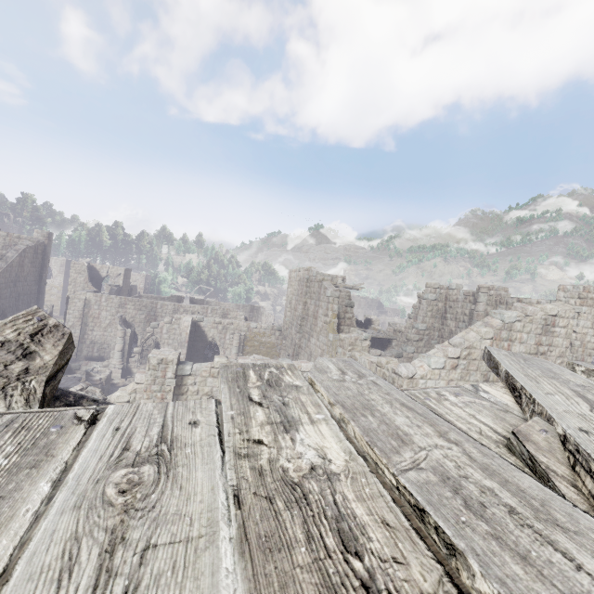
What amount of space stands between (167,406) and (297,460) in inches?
31.0

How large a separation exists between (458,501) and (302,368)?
15365 millimetres

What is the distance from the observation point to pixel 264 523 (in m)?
0.95

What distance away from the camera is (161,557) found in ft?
2.73

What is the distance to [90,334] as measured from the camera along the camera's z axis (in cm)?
2888

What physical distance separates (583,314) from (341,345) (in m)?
11.7

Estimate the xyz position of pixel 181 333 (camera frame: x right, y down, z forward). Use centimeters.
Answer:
(-985, 312, 2531)

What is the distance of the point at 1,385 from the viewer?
1554 millimetres

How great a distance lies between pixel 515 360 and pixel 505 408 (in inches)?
42.9

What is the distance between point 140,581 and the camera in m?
0.77

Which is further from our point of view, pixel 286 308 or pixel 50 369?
pixel 286 308

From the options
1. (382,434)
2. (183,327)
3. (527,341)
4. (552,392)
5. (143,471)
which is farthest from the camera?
(183,327)

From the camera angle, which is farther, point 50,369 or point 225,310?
point 225,310

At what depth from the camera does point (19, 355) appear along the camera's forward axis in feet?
5.57

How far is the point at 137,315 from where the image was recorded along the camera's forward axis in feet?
98.5

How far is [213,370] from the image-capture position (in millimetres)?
14812

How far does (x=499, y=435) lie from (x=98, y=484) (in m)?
1.89

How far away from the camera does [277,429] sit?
4.76 ft

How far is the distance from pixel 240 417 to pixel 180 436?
30cm

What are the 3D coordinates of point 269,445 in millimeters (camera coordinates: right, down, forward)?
(-122, 666, 1328)

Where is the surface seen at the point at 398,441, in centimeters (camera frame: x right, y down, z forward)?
(47, 67, 137)

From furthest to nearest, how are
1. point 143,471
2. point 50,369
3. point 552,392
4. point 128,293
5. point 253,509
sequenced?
point 128,293
point 552,392
point 50,369
point 143,471
point 253,509

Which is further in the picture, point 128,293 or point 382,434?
point 128,293
